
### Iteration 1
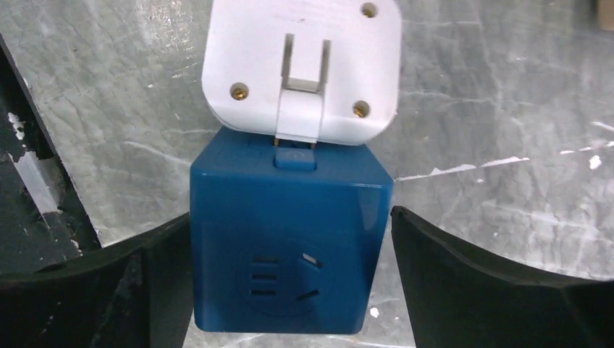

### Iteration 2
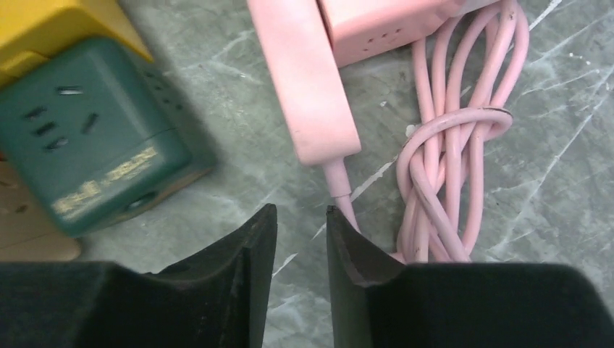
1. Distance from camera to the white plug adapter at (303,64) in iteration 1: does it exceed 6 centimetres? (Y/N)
Y

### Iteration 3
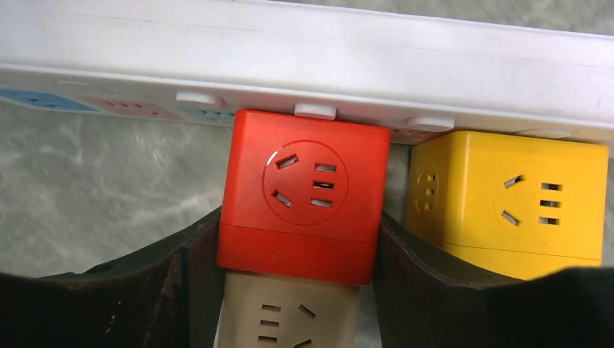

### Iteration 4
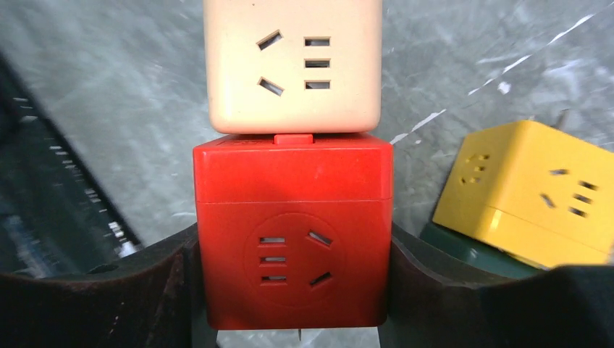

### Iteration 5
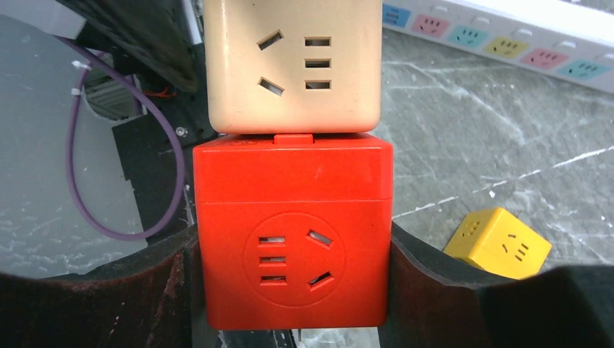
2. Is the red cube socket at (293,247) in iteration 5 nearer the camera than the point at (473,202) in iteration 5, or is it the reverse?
the red cube socket at (293,247) in iteration 5
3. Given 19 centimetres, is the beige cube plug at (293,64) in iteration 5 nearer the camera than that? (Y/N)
Y
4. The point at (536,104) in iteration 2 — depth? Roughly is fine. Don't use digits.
twenty centimetres
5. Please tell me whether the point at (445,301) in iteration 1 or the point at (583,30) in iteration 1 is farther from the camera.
the point at (583,30) in iteration 1
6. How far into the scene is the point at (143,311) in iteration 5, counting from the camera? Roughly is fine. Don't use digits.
seven centimetres
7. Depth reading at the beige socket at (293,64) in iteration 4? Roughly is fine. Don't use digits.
nine centimetres
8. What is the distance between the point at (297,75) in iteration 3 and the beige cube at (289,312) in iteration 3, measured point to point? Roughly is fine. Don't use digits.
nine centimetres
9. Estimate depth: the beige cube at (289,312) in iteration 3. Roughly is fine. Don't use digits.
twelve centimetres
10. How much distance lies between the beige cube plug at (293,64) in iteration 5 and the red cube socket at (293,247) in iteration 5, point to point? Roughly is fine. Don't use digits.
six centimetres
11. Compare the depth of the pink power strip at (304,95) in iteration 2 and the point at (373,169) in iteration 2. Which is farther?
the point at (373,169) in iteration 2
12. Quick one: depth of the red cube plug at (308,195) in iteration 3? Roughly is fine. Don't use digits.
eleven centimetres
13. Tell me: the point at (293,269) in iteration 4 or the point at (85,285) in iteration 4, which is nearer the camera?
the point at (85,285) in iteration 4
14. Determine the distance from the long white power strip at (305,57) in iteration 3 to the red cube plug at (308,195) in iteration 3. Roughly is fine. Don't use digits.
five centimetres
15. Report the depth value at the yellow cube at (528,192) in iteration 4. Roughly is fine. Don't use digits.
fourteen centimetres
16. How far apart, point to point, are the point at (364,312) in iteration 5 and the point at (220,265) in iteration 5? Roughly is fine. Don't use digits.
five centimetres
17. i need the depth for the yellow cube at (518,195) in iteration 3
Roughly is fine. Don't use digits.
eleven centimetres
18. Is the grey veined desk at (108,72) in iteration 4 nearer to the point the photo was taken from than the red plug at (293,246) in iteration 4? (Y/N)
N
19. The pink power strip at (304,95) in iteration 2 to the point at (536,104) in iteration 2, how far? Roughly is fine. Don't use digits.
sixteen centimetres
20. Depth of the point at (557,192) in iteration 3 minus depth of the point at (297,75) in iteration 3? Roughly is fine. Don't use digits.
two centimetres
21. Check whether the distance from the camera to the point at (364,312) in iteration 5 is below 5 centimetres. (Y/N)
N
